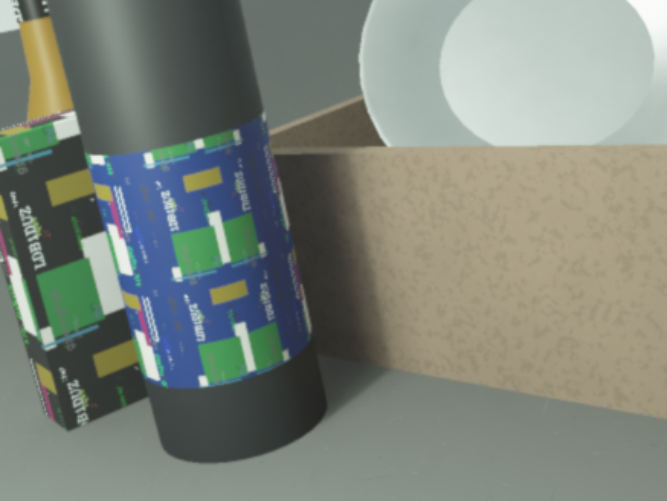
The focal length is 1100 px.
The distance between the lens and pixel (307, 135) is 0.678 meters.
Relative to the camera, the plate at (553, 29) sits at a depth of 0.648 meters.
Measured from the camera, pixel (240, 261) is 0.503 meters away.
